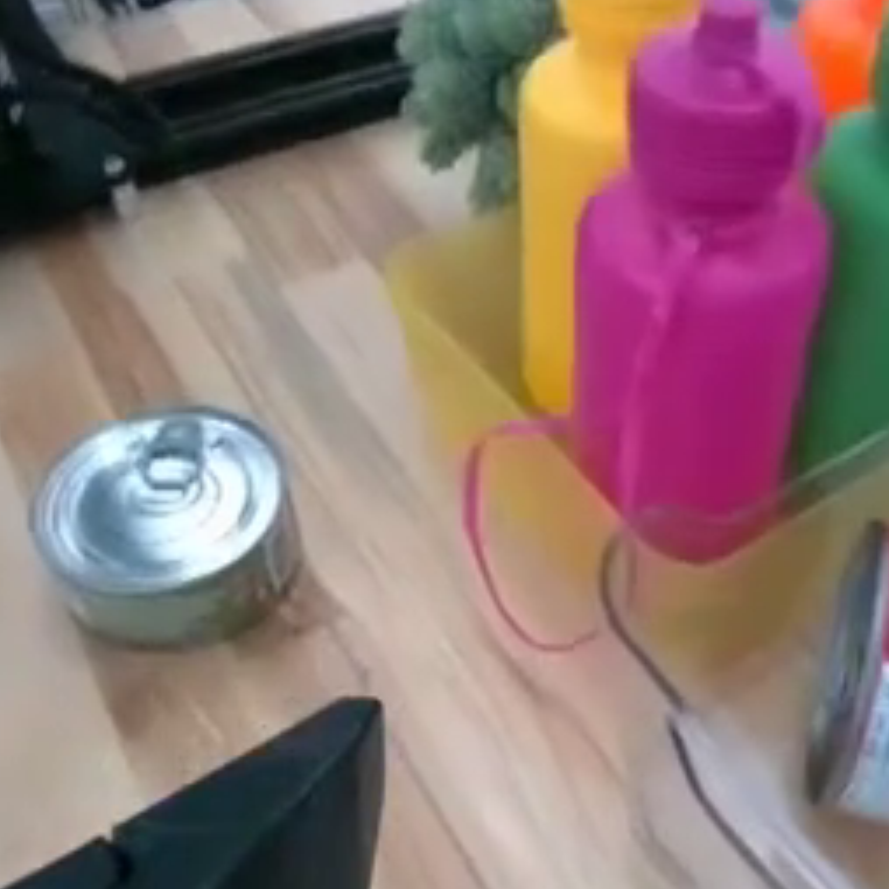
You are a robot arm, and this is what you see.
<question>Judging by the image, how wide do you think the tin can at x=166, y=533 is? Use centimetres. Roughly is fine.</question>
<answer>I'd estimate 8 centimetres.</answer>
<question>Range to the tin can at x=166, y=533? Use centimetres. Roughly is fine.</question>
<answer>The depth is 37 centimetres.</answer>
